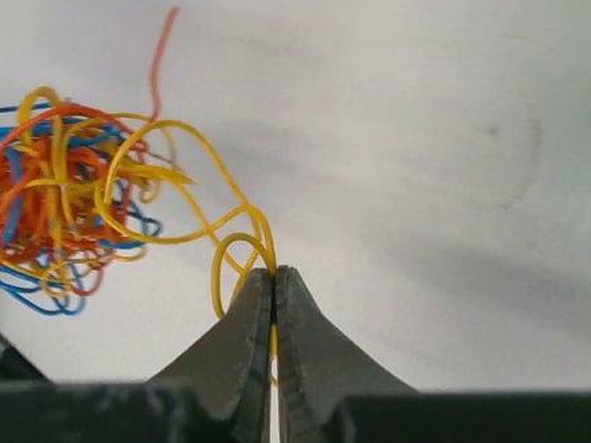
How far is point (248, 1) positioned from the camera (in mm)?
299

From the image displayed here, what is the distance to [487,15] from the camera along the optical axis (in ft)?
0.748

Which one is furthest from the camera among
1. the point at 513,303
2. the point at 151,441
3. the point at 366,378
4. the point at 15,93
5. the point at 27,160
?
the point at 15,93

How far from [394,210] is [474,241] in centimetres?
3.7

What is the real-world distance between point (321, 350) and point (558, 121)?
6.47 inches

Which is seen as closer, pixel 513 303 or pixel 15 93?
pixel 513 303

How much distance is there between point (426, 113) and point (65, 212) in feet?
0.494

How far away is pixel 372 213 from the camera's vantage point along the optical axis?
255 mm

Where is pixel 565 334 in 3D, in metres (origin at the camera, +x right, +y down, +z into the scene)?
(0.097, 0.040, 0.209)

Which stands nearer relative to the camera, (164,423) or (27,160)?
(164,423)

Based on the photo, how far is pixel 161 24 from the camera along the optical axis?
1.105ft

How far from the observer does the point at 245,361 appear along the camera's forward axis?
8.5 centimetres

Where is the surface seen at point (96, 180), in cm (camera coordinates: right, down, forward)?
(-6.0, -1.3, 17.0)

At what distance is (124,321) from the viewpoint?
13.82 inches

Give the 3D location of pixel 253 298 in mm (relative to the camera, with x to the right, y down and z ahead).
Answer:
(-9, 15, 116)

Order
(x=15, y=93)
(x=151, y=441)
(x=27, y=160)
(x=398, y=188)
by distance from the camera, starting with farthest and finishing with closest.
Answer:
(x=15, y=93), (x=398, y=188), (x=27, y=160), (x=151, y=441)

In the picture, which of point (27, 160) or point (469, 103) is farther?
point (469, 103)

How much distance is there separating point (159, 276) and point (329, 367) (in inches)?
10.41

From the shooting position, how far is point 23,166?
16.8cm

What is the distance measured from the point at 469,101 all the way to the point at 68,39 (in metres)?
0.288

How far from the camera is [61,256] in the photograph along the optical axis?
17.2 cm

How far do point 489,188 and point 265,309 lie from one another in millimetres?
145

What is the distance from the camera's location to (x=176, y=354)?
324 millimetres
